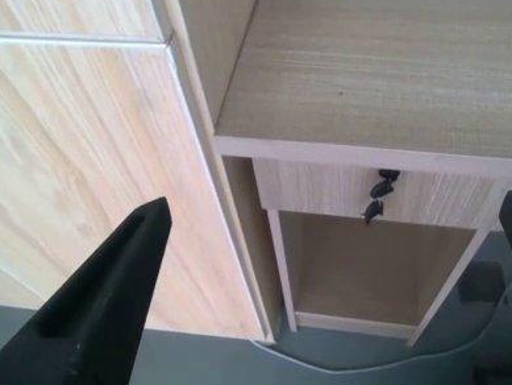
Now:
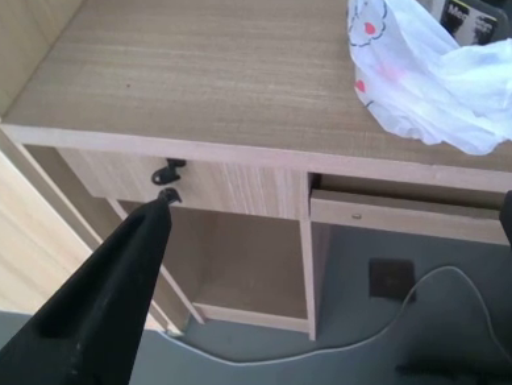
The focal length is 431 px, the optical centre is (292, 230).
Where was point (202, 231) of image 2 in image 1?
[303, 238]
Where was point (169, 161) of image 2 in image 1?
[381, 172]
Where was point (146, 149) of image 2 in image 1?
[373, 161]
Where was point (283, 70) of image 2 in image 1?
[501, 77]
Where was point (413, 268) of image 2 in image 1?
[502, 271]
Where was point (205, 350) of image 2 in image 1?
[301, 358]
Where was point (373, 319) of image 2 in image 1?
[468, 324]
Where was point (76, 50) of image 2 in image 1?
[268, 56]
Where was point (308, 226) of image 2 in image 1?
[484, 235]
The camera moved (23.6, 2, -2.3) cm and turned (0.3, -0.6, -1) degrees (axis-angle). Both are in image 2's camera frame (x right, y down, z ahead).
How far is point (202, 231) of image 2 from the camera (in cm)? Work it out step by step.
In image 1: (303, 238)
Lens distortion: small
With the camera's turn undone = (303, 238) rotated by (-0.3, 0.6, 1) degrees = (307, 240)
Shift in x = 307 - 202 = 105 px
Pixels from centre = 307 - 292 = 15 px
Depth = (focal length * move right - pixels from centre * move ahead) / shift = (431 * 23.6 - 15 * (-2.3)) / 105 = (10171.6 - (-34.5)) / 105 = 10206.1 / 105 = 97.2 cm
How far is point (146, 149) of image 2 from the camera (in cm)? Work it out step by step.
In image 1: (373, 161)
Lens distortion: small
With the camera's turn undone = (373, 161) rotated by (-0.3, 0.6, 1) degrees = (379, 165)
Shift in x = 379 - 146 = 233 px
Pixels from centre = 379 - 292 = 87 px
Depth = (focal length * move right - pixels from centre * move ahead) / shift = (431 * 23.6 - 87 * (-2.3)) / 233 = (10171.6 - (-200.1)) / 233 = 10371.7 / 233 = 44.5 cm
